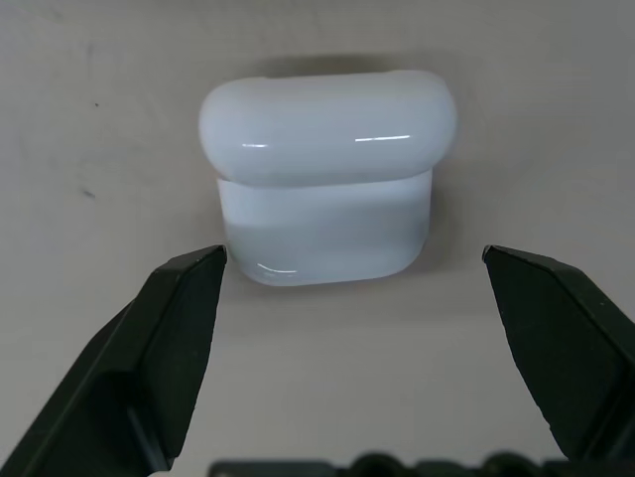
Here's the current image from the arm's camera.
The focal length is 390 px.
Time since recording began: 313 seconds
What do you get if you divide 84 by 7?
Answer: Dividing 84 by 7 gives 12.
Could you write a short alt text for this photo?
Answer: A glossy white object rests on a pale surface between two dark gripper fingers.
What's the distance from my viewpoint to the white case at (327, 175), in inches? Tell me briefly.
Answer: Looks like 3.2 inches.
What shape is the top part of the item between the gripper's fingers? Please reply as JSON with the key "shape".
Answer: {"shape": "rounded rectangle"}
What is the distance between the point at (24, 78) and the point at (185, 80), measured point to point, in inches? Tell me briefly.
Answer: Estimated: 1.4 inches.
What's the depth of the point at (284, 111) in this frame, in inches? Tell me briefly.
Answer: About 2.9 inches from the camera.
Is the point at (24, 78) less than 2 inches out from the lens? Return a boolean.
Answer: false
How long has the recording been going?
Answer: 313 seconds
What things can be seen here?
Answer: a glossy white case, dark gripper fingers, a pale surface
